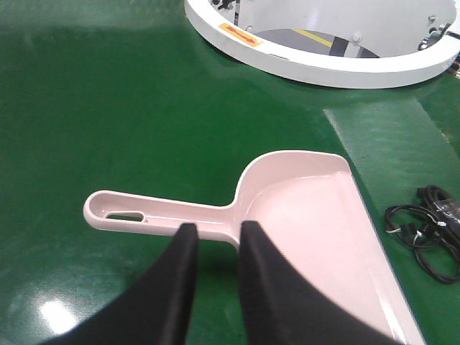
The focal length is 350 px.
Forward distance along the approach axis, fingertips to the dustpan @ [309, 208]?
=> 0.244m
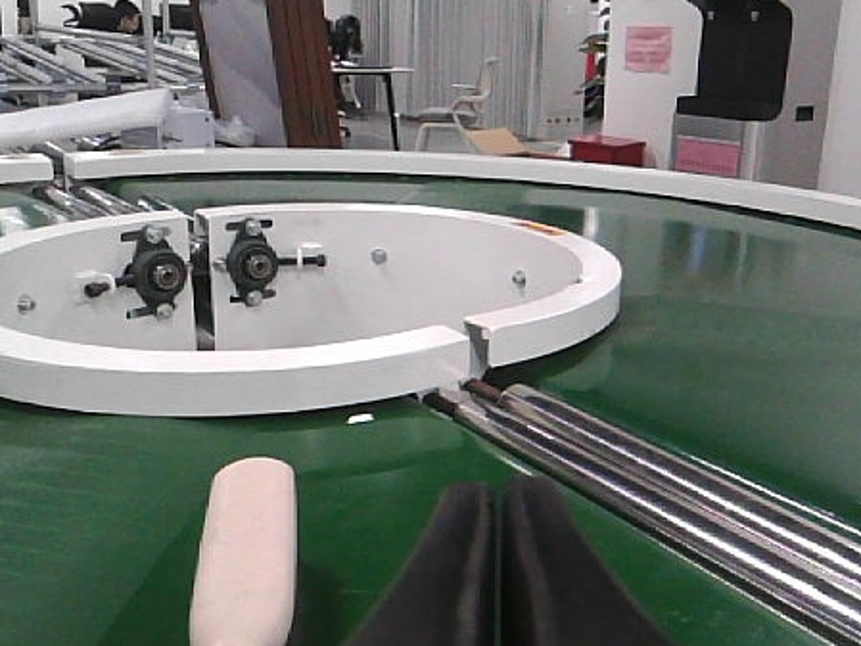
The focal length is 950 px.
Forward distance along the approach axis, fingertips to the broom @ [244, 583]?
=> 0.195m
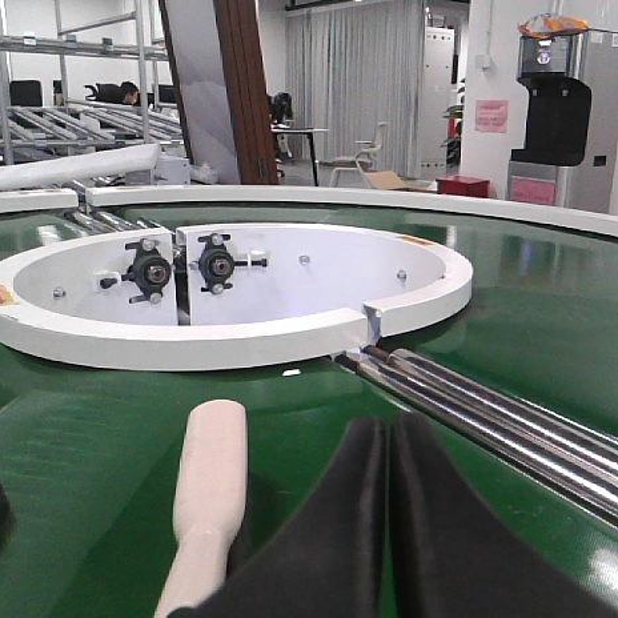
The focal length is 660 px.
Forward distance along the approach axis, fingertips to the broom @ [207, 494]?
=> 0.188m
